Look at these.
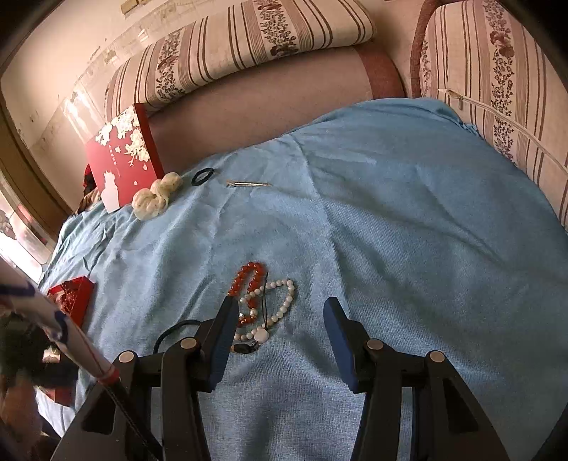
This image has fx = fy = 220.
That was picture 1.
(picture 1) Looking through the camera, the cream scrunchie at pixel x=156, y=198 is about 37.3 cm away.
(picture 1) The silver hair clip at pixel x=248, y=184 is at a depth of 32.9 cm.
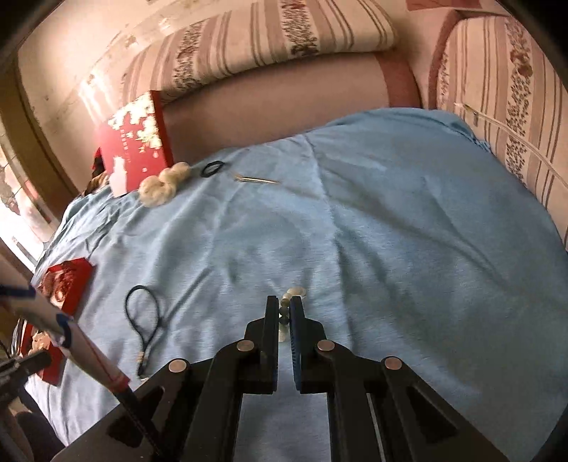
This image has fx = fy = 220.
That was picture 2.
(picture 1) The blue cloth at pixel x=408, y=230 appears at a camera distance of 18.7 cm.
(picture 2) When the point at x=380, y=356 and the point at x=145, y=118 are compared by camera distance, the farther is the point at x=145, y=118.
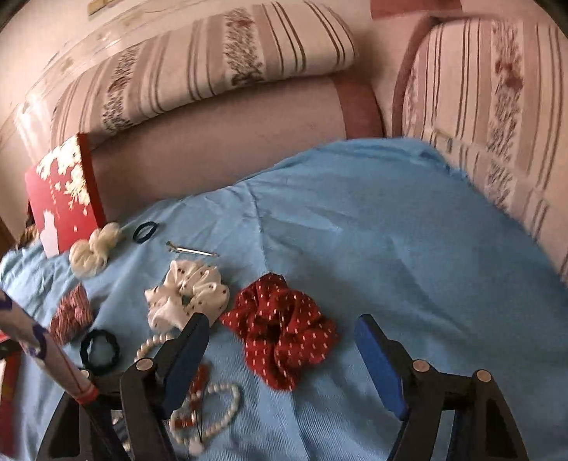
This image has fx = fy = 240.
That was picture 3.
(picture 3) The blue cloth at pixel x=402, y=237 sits 24.6 cm from the camera.
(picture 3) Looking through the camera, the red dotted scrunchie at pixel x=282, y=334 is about 15.8 cm away.
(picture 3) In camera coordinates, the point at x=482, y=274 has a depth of 18.5 cm.
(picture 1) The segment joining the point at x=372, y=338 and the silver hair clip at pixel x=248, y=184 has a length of 27.5 cm.
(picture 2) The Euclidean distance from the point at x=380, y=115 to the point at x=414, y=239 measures 35.7 cm.
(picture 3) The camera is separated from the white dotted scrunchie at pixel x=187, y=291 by 21.2 cm.
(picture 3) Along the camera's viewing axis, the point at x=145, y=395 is 5.1 cm out.
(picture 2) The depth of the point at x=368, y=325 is 15.1 cm.
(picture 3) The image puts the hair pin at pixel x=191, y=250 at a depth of 30.3 cm.
